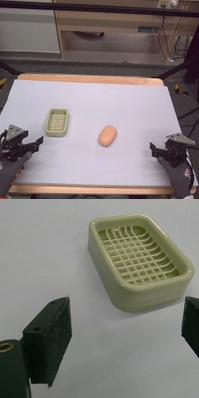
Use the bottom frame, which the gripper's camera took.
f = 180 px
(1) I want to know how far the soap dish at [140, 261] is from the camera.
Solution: 207 mm
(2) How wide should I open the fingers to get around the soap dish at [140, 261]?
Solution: 89 mm
